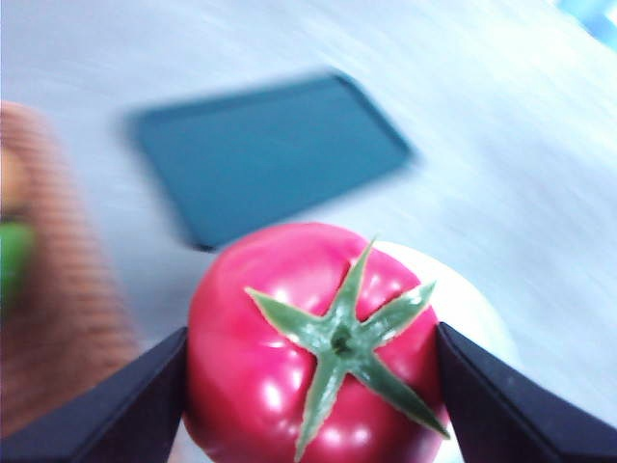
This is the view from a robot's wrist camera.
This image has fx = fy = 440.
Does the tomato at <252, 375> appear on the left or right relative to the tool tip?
Left.

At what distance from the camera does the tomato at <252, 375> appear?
Approx. 0.092 meters.

